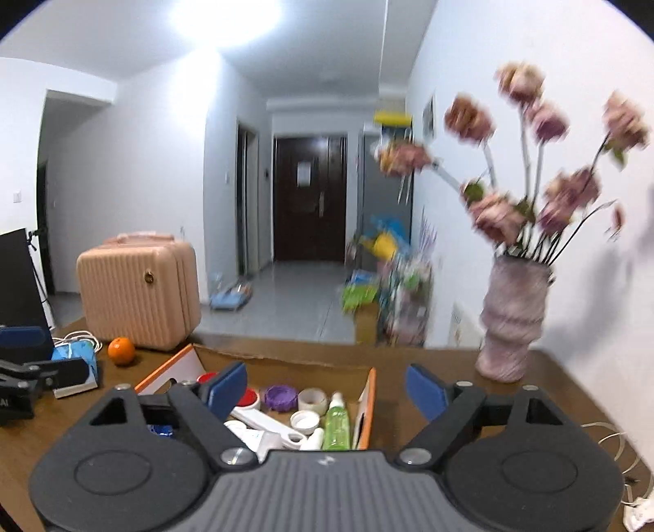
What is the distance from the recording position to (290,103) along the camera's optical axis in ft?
13.234

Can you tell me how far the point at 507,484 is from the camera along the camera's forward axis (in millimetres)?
45

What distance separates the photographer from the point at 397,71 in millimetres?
2615

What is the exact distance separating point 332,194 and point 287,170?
2.742 ft

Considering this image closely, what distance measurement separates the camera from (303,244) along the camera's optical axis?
4917 millimetres

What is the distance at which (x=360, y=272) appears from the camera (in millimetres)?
3176

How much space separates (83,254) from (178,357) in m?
0.397

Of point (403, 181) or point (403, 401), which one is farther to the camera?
point (403, 181)

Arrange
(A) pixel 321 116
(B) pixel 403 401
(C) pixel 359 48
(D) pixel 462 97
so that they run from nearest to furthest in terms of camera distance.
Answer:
(D) pixel 462 97, (B) pixel 403 401, (C) pixel 359 48, (A) pixel 321 116

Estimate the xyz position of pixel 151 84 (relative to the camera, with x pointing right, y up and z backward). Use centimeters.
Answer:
(-188.8, 222.0, -225.9)

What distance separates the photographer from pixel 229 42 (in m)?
2.132

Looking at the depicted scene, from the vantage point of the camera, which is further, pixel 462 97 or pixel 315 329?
pixel 315 329

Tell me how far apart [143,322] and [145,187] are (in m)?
2.752

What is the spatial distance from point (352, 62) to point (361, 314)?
286.3 cm

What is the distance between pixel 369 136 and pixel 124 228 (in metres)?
2.802

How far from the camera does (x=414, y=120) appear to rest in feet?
8.399

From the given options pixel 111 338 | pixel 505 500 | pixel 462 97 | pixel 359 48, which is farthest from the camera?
pixel 359 48

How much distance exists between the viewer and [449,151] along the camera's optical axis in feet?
5.207

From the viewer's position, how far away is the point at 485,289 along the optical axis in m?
1.138

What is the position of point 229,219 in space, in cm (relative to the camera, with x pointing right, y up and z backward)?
(-113.9, 85.5, -332.7)

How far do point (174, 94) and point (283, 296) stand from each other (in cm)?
255.7

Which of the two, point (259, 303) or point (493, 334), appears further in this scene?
point (259, 303)

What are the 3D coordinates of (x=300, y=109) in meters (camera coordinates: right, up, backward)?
(-0.444, 2.937, -4.236)
